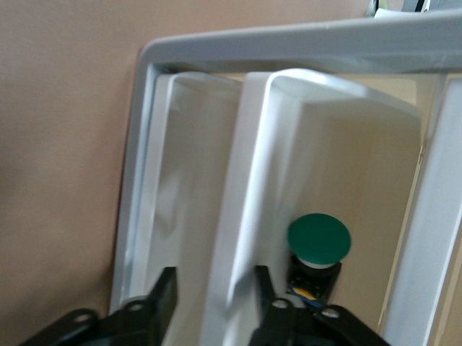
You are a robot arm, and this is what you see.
width (the green cap) (cm) ... 3.7
